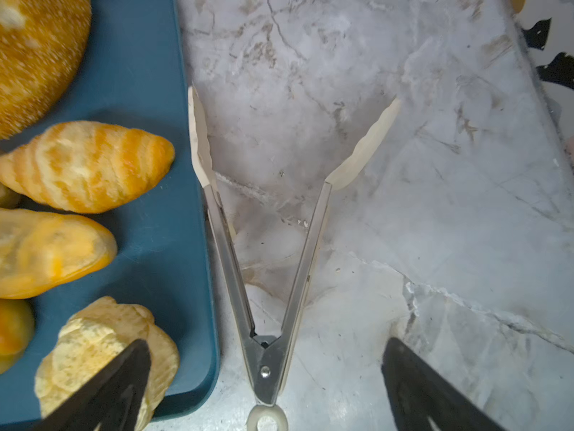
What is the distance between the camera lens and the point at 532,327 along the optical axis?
0.201m

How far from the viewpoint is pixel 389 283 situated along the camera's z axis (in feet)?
0.666

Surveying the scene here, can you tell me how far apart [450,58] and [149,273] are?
12.48 inches

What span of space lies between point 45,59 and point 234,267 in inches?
8.47

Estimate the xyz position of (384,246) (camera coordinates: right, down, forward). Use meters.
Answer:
(0.079, 0.024, 0.207)

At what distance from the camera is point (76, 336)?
139mm

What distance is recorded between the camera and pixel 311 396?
191mm

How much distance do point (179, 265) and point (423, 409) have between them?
178 millimetres

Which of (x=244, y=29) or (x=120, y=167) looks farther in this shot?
(x=244, y=29)

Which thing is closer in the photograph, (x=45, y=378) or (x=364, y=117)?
(x=45, y=378)

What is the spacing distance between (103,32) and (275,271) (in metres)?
0.275

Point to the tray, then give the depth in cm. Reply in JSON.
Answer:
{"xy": [158, 231], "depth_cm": 19.8}

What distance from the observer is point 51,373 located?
14.0 cm

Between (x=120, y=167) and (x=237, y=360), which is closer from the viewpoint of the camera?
(x=120, y=167)

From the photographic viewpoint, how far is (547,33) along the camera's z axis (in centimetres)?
26.8

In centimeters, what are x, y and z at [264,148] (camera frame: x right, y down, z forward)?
(-2.1, -5.6, 21.6)

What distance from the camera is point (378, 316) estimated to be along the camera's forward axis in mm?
199

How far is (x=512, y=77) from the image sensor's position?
0.228 metres
